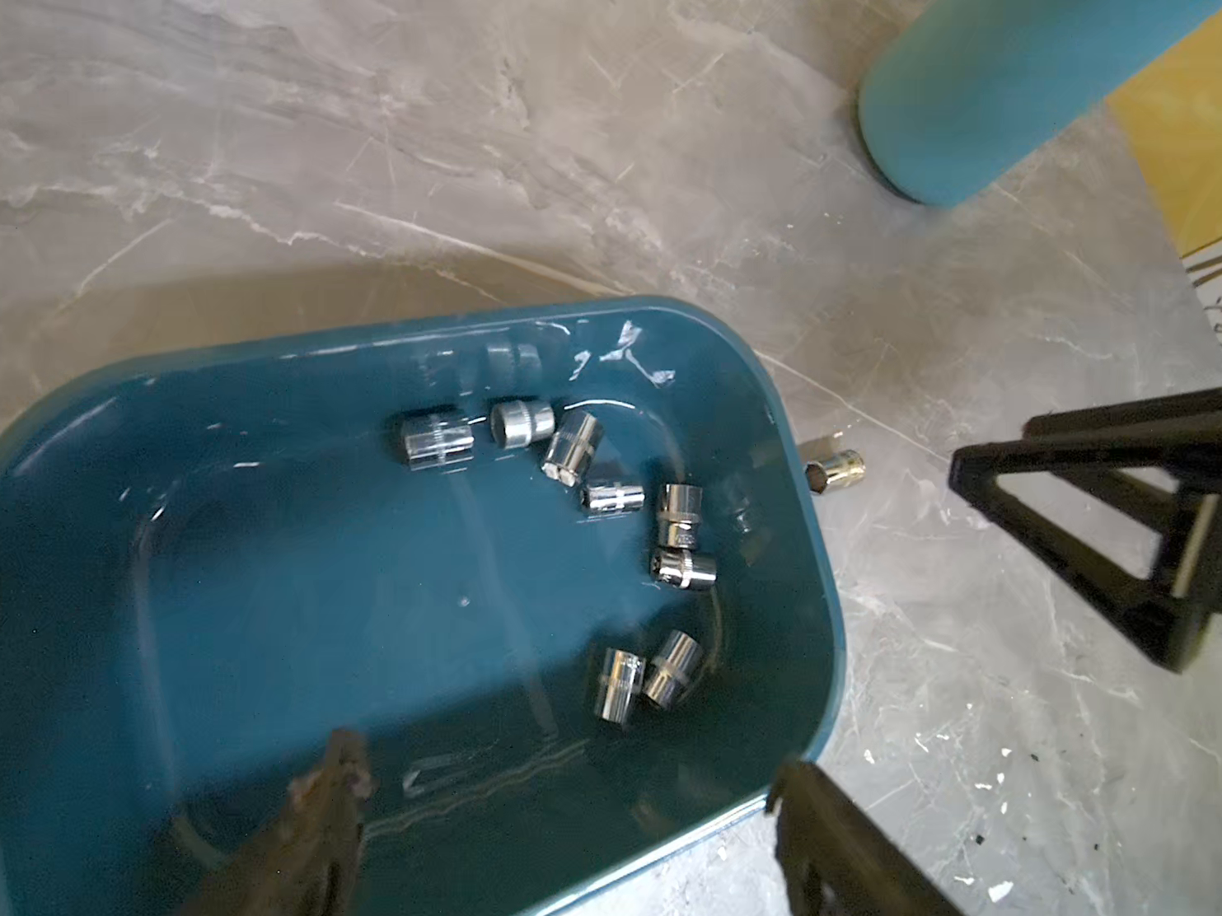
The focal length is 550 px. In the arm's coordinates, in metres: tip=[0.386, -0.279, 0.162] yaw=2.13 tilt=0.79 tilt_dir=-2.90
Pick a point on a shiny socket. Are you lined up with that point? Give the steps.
Shiny socket: at (619, 664)
Where the gripper would land if lowered straight down: (458, 708)
Error right in the picture ≈ 0.066 m
Error up in the picture ≈ 0.015 m
Picture right, in the arm's axes = (cos(yaw), sin(yaw)) = (cos(2.13), sin(2.13)) = (-0.531, 0.848)
Picture up, in the arm's axes = (-sin(yaw), cos(yaw)) = (-0.848, -0.531)
Move = error right × picture right + error up × picture up = 0.066 × (-0.531, 0.848) + 0.015 × (-0.848, -0.531) = (-0.048, 0.048) m
Goal = tip + move = (0.386, -0.279) + (-0.048, 0.048) = (0.338, -0.231) m
Length of the move = √((-0.048)² + 0.048²) = 0.068 m
Lined up (within 0.02 m)? 0.068 ≥ 0.02, so no
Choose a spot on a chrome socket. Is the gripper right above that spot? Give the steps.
Chrome socket: at (680, 653)
Where the gripper would land if lowered straight down: (458, 708)
Error right in the picture ≈ 0.095 m
Error up in the picture ≈ 0.018 m
Picture right, in the arm's axes = (cos(yaw), sin(yaw)) = (cos(2.13), sin(2.13)) = (-0.531, 0.848)
Picture up, in the arm's axes = (-sin(yaw), cos(yaw)) = (-0.848, -0.531)
Move = error right × picture right + error up × picture up = 0.095 × (-0.531, 0.848) + 0.018 × (-0.848, -0.531) = (-0.066, 0.071) m
Goal = tip + move = (0.386, -0.279) + (-0.066, 0.071) = (0.320, -0.208) m
Length of the move = √((-0.066)² + 0.071²) = 0.097 m
Lined up (within 0.02 m)? 0.097 ≥ 0.02, so no
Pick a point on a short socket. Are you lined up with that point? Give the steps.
Short socket: at (575, 441)
Where the gripper would land if lowered straight down: (458, 708)
Error right in the picture ≈ 0.047 m
Error up in the picture ≈ 0.107 m
Picture right, in the arm's axes = (cos(yaw), sin(yaw)) = (cos(2.13), sin(2.13)) = (-0.531, 0.848)
Picture up, in the arm's axes = (-sin(yaw), cos(yaw)) = (-0.848, -0.531)
Move = error right × picture right + error up × picture up = 0.047 × (-0.531, 0.848) + 0.107 × (-0.848, -0.531) = (-0.116, -0.017) m
Goal = tip + move = (0.386, -0.279) + (-0.116, -0.017) = (0.270, -0.296) m
Length of the move = √((-0.116)² + (-0.017)²) = 0.117 m
Lined up (within 0.02 m)? 0.117 ≥ 0.02, so no
